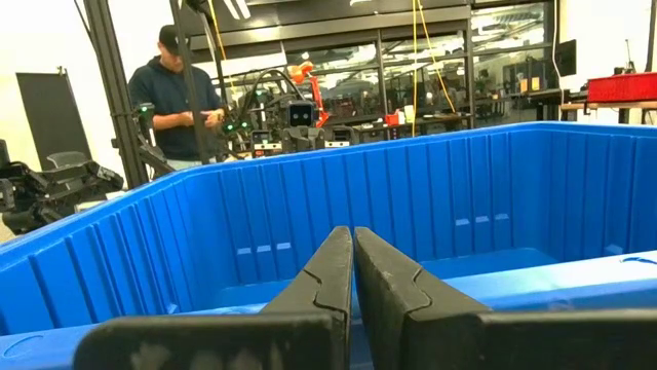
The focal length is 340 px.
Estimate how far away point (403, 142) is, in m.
0.502
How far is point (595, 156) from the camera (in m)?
0.389
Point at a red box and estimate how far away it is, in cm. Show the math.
Pixel: (623, 87)
Edge pixels: (622, 75), (623, 100)
Span in the image = sqrt((623 - 622)^2 + (100 - 75)^2) = 25 px
True span: about 21.0 cm
Depth = focal length * true span / span in the image = 340 * 21.0 / 25 = 285.6 cm
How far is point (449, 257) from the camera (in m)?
0.525
